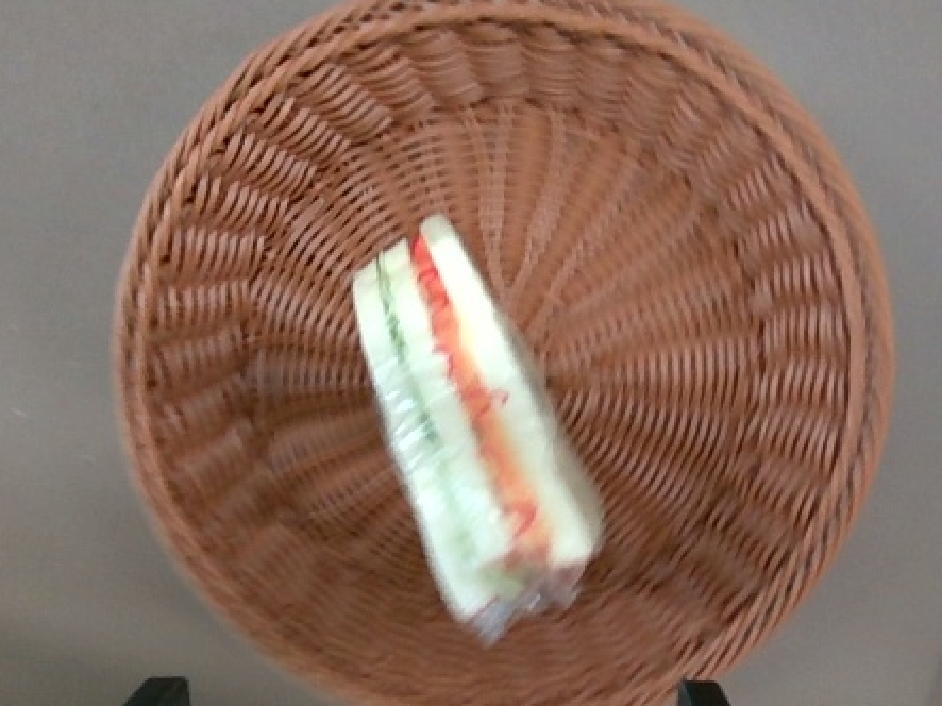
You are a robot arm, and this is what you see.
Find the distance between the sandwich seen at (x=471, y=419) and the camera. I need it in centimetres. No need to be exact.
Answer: 27 cm.
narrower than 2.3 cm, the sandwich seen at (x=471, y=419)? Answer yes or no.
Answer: No.
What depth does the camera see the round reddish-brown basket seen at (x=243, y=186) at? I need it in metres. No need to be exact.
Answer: 0.32 m.
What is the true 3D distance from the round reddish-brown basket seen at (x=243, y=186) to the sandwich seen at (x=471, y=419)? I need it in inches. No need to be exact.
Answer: 5 in.
